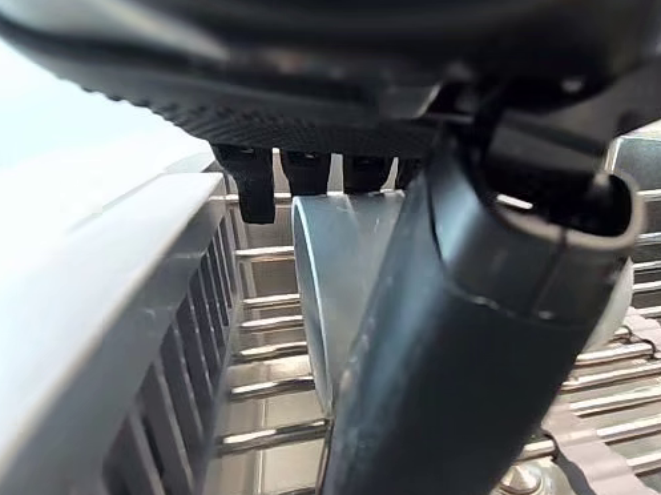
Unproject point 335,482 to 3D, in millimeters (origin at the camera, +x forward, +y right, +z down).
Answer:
(72, 1, 42)

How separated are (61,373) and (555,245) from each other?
2.93 inches

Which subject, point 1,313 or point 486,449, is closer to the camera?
point 486,449

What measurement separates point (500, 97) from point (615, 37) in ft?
0.044

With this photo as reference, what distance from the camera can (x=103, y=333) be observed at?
79mm

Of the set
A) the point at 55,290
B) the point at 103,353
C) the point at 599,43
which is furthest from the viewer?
the point at 55,290

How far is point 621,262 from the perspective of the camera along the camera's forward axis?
4.7cm

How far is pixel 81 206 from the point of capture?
17.5 centimetres

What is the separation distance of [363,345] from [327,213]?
7.0 cm

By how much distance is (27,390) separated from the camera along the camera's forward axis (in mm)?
65

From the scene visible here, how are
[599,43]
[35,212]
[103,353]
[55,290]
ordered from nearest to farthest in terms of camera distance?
[599,43] < [103,353] < [55,290] < [35,212]

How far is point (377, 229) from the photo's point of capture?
0.128m

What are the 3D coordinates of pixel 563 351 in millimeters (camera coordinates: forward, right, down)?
(50, 30, 14)

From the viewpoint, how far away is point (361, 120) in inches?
2.33

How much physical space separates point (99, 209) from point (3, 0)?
13.0 cm

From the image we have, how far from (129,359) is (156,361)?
1.4 cm

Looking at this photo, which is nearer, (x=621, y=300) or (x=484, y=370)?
(x=484, y=370)

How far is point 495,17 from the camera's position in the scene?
0.138 ft

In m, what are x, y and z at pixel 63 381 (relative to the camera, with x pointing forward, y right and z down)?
(0.067, -0.041, 0.021)

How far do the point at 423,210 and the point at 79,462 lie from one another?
68 millimetres

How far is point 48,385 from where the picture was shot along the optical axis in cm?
6.6

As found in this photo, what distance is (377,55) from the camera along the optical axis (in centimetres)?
4.7

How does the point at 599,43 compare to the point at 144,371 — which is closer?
the point at 599,43
